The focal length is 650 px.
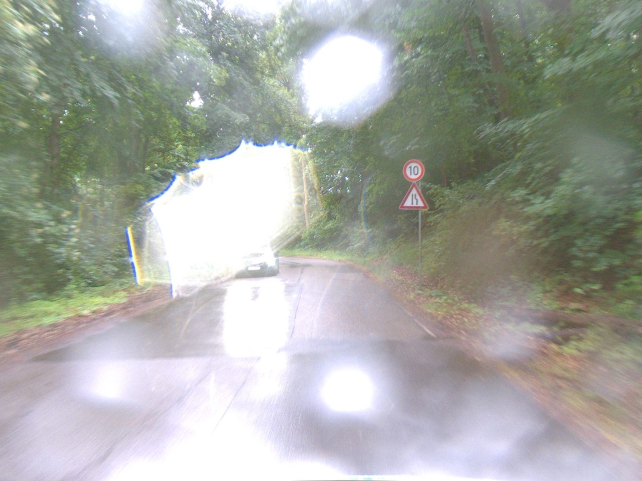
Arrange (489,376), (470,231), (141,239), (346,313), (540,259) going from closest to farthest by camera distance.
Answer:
1. (489,376)
2. (346,313)
3. (540,259)
4. (470,231)
5. (141,239)

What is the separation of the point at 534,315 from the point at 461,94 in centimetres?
1189

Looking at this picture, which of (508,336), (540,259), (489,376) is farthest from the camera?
(540,259)

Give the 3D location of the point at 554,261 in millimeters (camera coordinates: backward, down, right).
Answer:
(-15378, 489, 5613)

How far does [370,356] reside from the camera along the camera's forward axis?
8512 mm

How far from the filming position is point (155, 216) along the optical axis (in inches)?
1182

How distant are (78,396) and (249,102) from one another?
142 ft

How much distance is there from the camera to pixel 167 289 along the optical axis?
20513 mm

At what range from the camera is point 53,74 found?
53.8 feet

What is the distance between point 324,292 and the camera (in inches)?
707

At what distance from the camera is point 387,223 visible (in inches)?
1845

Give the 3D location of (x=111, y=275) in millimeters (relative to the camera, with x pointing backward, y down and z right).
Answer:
(-19971, 1020, -6375)

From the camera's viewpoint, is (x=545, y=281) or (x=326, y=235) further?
(x=326, y=235)

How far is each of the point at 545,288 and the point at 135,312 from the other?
8.89m

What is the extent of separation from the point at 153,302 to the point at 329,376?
1030 centimetres

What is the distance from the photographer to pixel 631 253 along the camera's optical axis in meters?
11.8

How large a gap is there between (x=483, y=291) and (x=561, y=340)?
6.28m

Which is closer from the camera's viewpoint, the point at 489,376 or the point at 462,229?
the point at 489,376

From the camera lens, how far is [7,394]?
6.73 metres

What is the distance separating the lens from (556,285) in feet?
45.5

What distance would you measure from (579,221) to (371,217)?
37841 millimetres

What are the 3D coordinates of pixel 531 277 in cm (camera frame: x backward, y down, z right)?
(-1544, 85, 506)

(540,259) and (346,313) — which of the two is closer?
(346,313)
